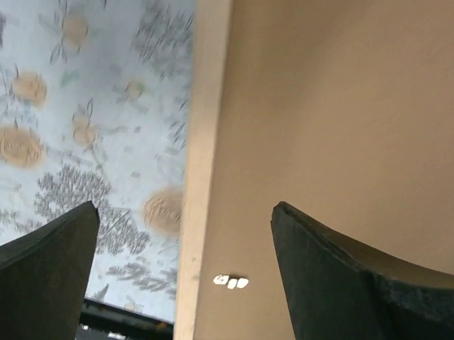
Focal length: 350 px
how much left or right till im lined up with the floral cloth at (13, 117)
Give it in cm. Left: 9.8 cm.
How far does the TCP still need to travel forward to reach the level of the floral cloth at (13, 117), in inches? 2.7 in.
